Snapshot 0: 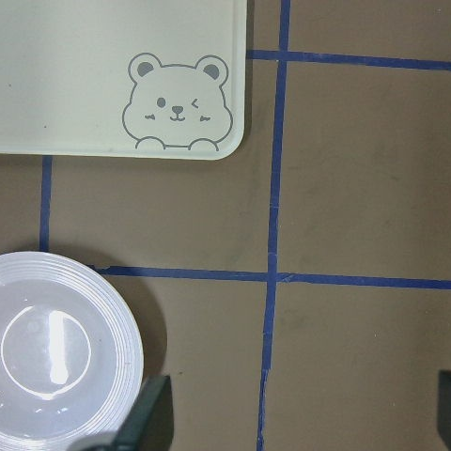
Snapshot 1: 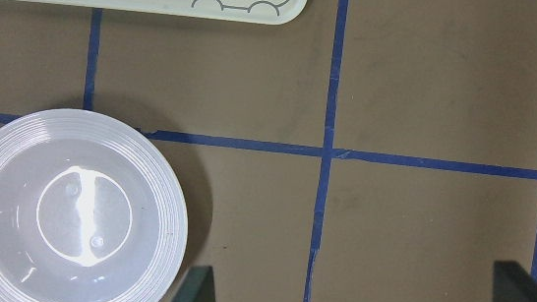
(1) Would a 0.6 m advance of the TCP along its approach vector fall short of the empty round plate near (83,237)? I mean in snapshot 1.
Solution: nope
